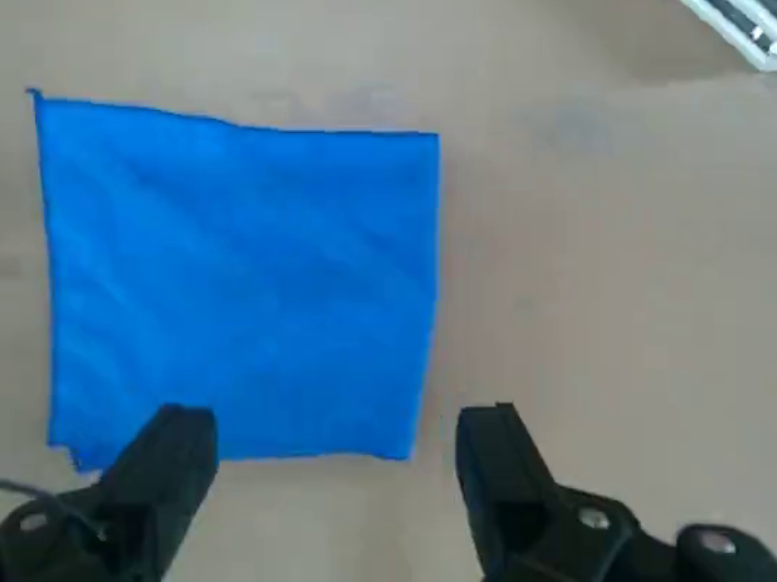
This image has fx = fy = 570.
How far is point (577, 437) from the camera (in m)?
0.655
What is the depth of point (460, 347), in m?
0.608
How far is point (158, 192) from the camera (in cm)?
52.5
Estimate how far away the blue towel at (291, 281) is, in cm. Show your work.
Real size: about 37.1 cm
Edges: (51, 281), (435, 281)
Apparent size = 435 - 51 = 384 px
Distance = focal length * real size / apparent size = 570 * 37.1 / 384 = 55.1 cm
